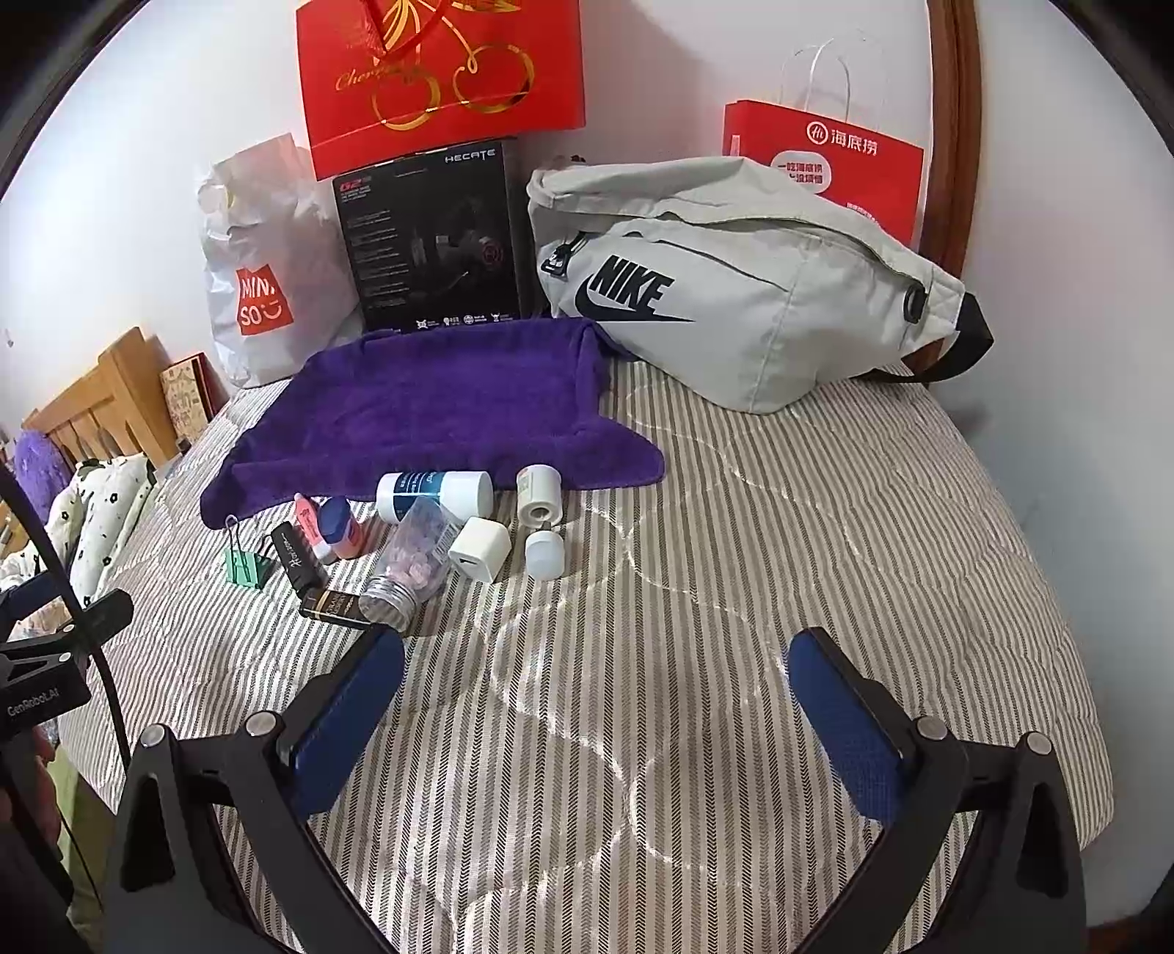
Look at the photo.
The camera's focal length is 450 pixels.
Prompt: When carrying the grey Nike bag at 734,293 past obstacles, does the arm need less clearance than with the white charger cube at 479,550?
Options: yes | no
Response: no

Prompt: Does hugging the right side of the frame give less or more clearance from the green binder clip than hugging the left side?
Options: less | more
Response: more

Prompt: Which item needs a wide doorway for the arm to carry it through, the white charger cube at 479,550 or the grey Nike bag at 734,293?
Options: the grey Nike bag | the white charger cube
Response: the grey Nike bag

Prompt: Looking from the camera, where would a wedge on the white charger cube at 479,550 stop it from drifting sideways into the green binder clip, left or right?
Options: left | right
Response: left

